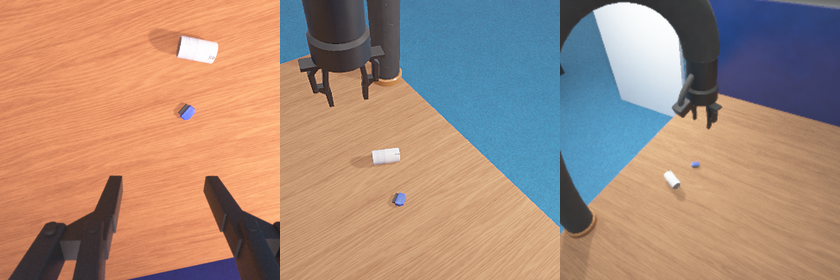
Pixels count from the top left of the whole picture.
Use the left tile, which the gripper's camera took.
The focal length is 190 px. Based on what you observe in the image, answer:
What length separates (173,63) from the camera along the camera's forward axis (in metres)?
0.33

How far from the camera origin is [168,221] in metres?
0.49

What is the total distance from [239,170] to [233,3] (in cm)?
33.0

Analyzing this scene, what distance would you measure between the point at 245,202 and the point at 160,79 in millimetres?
375

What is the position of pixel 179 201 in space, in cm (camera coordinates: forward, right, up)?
(46.1, 10.0, -15.3)

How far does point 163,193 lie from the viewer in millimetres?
453

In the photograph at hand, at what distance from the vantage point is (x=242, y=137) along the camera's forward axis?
1.272ft

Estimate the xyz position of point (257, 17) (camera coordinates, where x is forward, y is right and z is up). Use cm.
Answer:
(29.9, 19.6, 20.4)

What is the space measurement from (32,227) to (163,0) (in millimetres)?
589

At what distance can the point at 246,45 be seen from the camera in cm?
31.6

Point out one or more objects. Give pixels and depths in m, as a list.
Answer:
- plug (186, 112): 0.358 m
- battery (196, 49): 0.293 m

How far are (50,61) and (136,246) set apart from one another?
0.50 m

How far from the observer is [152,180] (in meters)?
0.44

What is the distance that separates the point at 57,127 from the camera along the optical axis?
38.9 centimetres

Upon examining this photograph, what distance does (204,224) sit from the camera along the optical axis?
49.3 cm

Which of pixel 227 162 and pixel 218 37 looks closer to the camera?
pixel 218 37

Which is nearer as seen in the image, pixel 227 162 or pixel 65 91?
pixel 65 91
